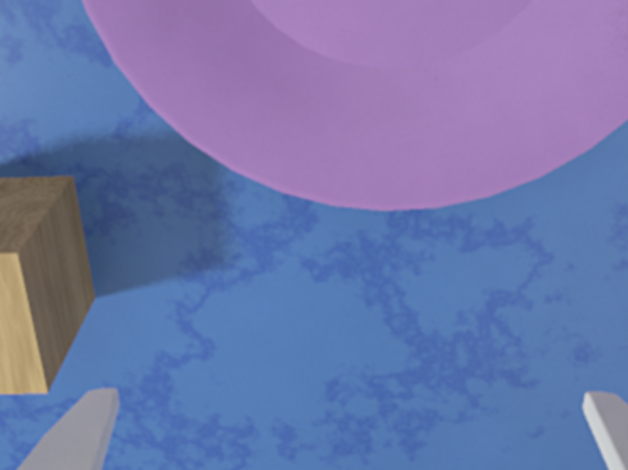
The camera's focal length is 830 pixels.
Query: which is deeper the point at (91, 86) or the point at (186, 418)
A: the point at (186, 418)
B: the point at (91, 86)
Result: A
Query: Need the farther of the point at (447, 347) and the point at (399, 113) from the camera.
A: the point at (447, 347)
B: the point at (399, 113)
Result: A
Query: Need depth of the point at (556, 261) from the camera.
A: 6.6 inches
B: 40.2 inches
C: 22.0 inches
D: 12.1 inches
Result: D
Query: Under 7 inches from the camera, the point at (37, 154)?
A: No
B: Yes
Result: A
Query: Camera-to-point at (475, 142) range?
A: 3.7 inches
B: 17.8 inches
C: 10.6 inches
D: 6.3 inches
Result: C
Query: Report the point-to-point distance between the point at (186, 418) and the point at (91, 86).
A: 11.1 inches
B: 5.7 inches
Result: B
